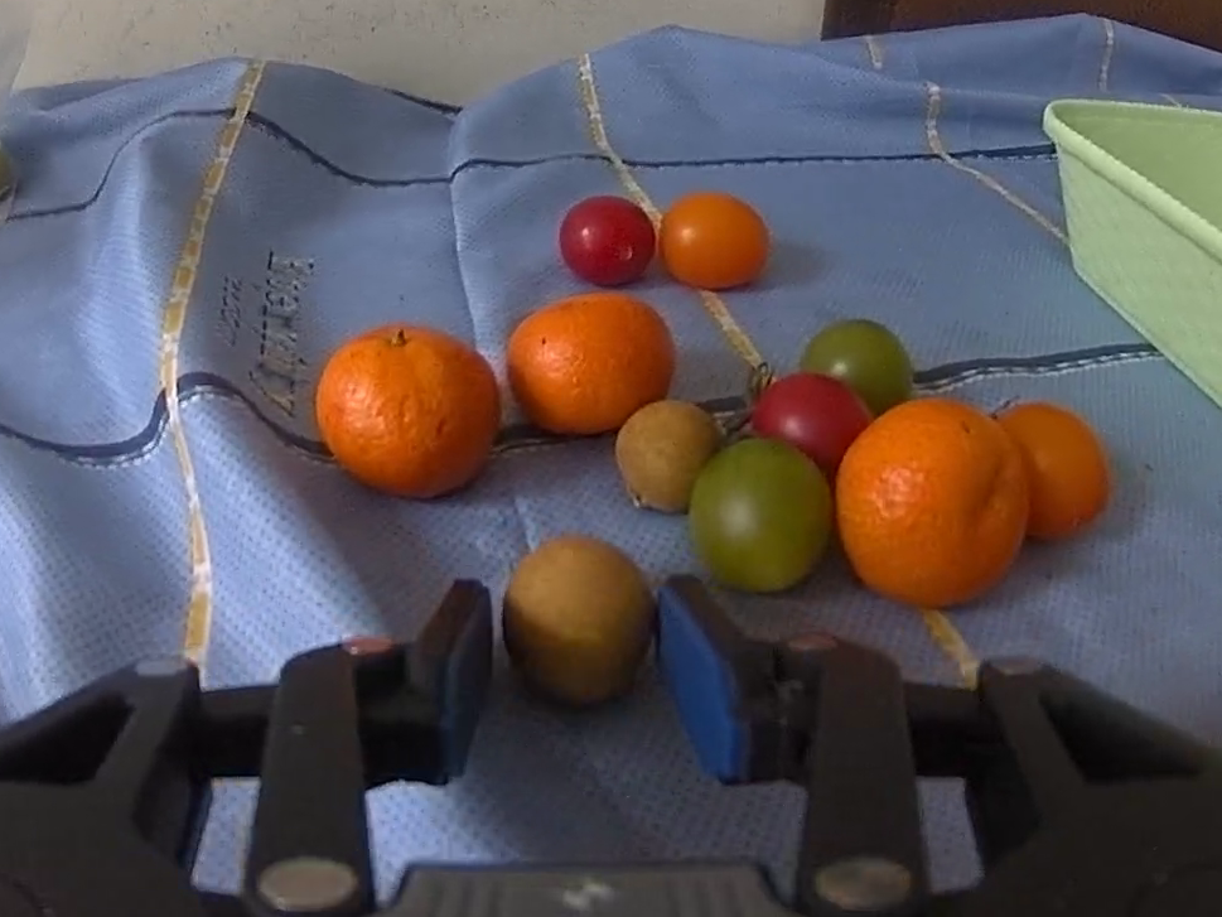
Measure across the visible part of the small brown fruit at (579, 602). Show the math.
Physical span ≈ 2.8 cm
Endpoints: (579, 535), (579, 709)
Apparent span = 709 - 535 = 174 px
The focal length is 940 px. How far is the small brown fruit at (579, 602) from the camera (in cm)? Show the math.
Distance = focal length × physical span / apparent span = 940 × 2.8 / 174 = 15.1 cm
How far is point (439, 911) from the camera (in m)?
0.057
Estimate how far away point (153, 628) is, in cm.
16.2
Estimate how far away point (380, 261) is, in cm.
28.2
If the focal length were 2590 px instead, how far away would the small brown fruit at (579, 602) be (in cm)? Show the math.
Distance = focal length × physical span / apparent span = 2590 × 2.8 / 174 = 41.7 cm
